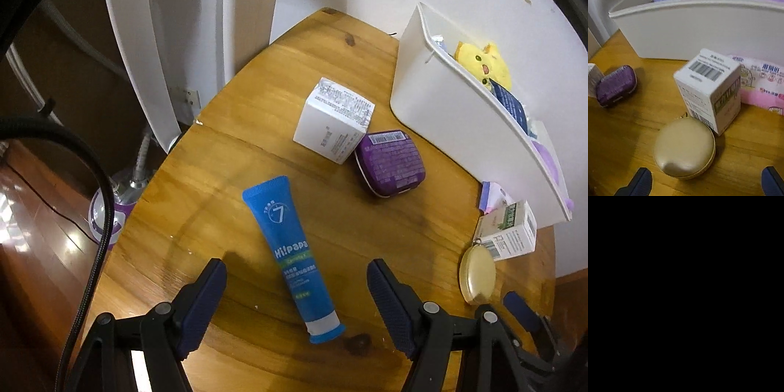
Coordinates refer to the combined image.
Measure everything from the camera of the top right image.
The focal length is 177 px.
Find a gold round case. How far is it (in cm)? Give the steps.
Location: (685, 153)
Edge pixels: (673, 177), (697, 119)
Apparent size = √((697 - 673)² + (177 - 119)²) = 63 px
Physical size ≈ 5.4 cm
Distance from the camera = focal length · physical size / apparent size = 177 · 5.4 / 63 = 15.2 cm
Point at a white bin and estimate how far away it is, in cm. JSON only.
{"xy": [747, 40], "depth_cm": 15.3}
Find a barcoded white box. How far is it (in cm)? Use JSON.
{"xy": [709, 90], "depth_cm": 11.6}
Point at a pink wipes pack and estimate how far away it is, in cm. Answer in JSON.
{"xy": [773, 90], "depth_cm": 15.6}
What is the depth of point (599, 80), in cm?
21.7
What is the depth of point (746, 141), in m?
0.157
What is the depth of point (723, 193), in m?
0.138
